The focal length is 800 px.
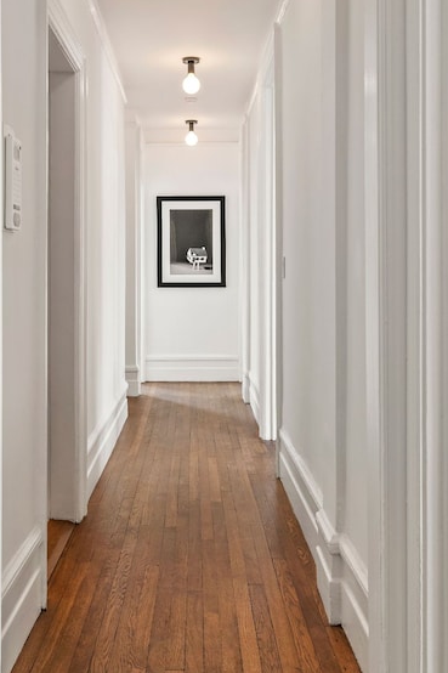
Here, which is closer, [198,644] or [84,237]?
[198,644]

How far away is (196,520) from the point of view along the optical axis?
357cm

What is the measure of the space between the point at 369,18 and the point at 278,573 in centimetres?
197

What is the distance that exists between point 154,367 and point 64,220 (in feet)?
15.5

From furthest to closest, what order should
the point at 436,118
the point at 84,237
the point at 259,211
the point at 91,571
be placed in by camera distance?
the point at 259,211, the point at 84,237, the point at 91,571, the point at 436,118

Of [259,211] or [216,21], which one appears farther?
[259,211]

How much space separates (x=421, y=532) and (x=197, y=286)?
255 inches

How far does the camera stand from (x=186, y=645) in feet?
7.81

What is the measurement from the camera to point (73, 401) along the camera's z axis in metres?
3.40

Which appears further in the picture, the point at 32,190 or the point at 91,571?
the point at 91,571

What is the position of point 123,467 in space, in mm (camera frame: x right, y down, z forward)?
(-564, 722, 4552)

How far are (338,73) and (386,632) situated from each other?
165 cm

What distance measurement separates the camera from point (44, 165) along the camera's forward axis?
8.87 ft

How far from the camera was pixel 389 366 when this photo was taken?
5.55ft

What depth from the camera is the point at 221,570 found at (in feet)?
9.79

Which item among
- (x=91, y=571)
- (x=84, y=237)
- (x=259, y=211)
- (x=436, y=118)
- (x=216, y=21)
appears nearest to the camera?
(x=436, y=118)

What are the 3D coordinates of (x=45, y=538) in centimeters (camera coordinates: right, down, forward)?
(-59, 66, 269)

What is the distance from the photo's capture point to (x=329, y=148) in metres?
2.70

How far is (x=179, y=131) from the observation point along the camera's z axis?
25.5 feet

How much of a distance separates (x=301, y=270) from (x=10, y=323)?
1.59 m

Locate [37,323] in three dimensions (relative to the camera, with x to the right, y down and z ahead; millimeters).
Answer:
(-623, -44, 2665)

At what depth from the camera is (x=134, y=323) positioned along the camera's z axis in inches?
280

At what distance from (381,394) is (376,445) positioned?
0.37ft
